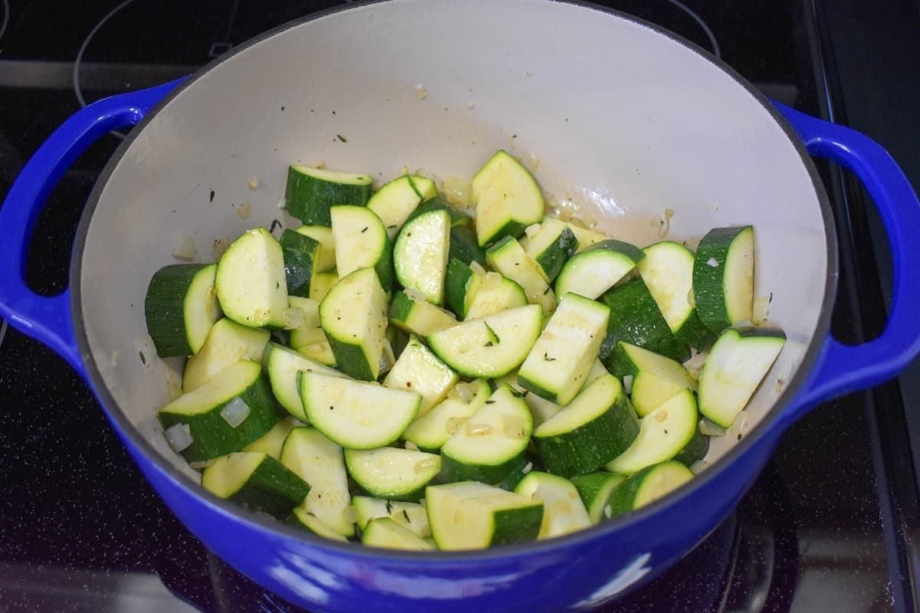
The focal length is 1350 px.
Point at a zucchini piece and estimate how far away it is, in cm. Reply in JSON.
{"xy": [357, 410], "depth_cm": 48.5}
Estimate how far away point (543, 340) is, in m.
0.498
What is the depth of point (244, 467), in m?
0.467
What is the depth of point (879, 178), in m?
0.458
